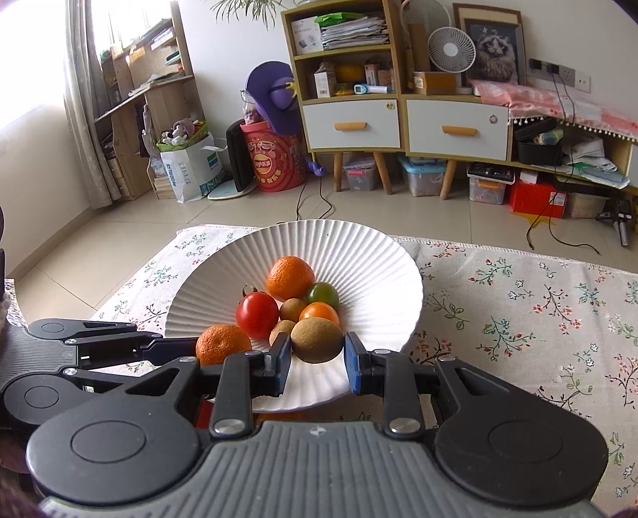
Find the distance between pixel (203, 61) and the camera. I need it in mm. Number only.
=> 1213
What's the z-distance of pixel (124, 234) from the camera? I need it in mm. Number only.
=> 1337
Please tell me whether pixel (191, 291) or pixel (449, 77) is farther from the camera.
=> pixel (449, 77)
From the camera, how far is pixel (443, 337)? I need it in mm. Number only.
=> 210
Which is further off, pixel (339, 129) or pixel (162, 273)?
=> pixel (339, 129)
